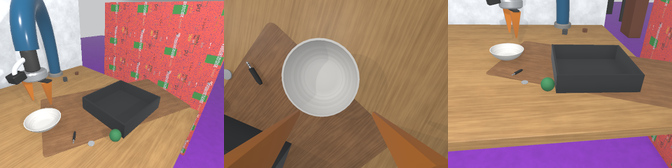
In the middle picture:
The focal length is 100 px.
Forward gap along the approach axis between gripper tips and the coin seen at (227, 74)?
8.6 centimeters
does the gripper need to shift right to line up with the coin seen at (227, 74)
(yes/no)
no
